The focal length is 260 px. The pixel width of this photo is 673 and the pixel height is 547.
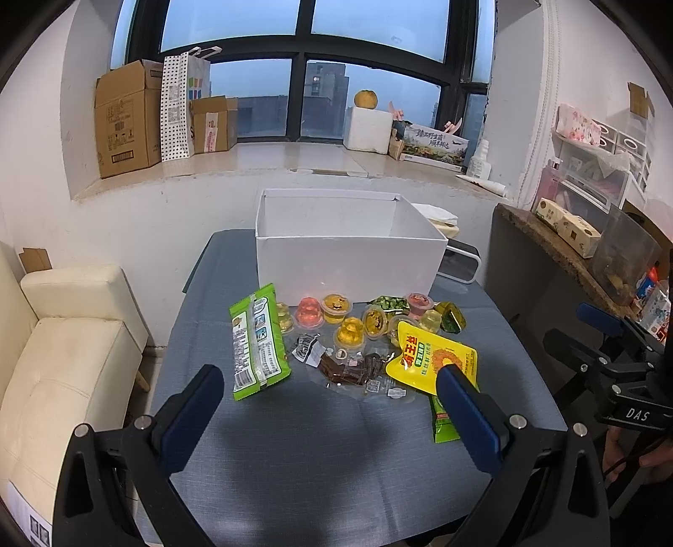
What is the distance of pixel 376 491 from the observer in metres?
0.198

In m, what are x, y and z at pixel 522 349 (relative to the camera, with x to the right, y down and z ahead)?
(0.341, 0.103, 0.361)

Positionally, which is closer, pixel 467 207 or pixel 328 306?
pixel 328 306

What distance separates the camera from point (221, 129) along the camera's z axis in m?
0.704

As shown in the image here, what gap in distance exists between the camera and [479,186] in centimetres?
77.3

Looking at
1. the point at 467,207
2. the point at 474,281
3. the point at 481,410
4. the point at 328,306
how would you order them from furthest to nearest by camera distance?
the point at 467,207
the point at 474,281
the point at 328,306
the point at 481,410

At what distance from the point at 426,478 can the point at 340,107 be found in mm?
1251

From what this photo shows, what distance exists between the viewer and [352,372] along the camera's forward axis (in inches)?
11.80

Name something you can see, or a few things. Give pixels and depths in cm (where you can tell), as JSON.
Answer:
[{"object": "yellow packet", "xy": [429, 357], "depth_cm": 29.5}, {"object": "grey table", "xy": [336, 455], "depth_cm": 22.8}, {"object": "tall green packet", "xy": [256, 342], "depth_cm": 29.0}, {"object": "cream sofa", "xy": [71, 344]}, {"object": "open white box", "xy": [349, 261], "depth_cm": 35.5}]

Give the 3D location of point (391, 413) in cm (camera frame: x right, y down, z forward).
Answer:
(6.9, 14.2, 27.1)

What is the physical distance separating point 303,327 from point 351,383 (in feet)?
0.359

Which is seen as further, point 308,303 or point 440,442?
point 308,303

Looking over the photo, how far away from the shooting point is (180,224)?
59.1cm

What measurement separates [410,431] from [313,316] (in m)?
0.201

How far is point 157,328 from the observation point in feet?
2.667

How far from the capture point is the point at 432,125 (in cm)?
102.0

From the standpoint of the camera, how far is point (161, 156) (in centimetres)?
65.8

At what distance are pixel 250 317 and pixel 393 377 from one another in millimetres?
192
